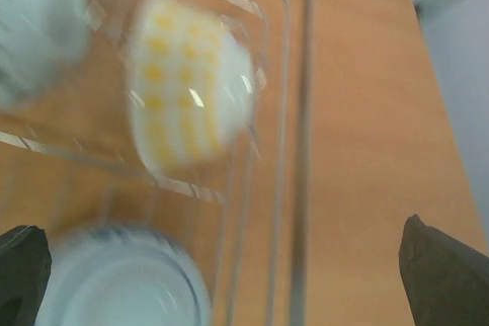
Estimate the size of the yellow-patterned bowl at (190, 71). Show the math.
Actual span ≈ 9.8 cm
Edges: (187, 5), (194, 162)
Span in the image = √((194 − 187)² + (162 − 5)²) = 157 px
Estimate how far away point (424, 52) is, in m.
0.574
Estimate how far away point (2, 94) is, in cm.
21.6
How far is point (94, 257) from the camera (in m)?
0.212
